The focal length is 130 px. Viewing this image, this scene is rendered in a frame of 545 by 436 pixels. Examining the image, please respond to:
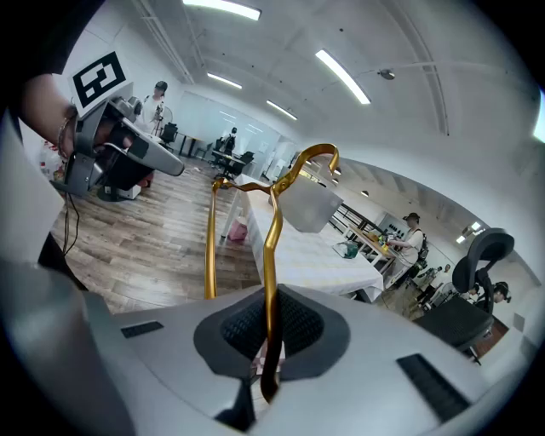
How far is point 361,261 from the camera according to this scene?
76.0 cm

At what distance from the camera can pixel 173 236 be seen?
1.238 meters

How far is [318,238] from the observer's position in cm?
73.3

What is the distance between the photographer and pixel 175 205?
5.550 ft

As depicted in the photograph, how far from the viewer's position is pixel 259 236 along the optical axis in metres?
0.468

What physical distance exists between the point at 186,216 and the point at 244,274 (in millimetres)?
1167

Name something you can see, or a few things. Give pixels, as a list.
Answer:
- hanger (272, 238)

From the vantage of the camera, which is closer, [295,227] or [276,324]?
[276,324]

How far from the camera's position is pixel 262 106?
15.165 ft

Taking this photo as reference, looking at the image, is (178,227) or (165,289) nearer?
(165,289)

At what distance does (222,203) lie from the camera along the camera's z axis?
2.533 metres

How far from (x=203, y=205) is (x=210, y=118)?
4.975 meters

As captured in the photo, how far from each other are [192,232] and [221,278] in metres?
0.716

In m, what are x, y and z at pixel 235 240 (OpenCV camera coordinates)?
(-0.534, 0.288, 1.730)

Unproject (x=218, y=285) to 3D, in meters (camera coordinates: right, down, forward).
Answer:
(-0.522, 0.619, 1.079)

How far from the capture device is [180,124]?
4034mm

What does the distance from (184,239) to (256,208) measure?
1151 millimetres
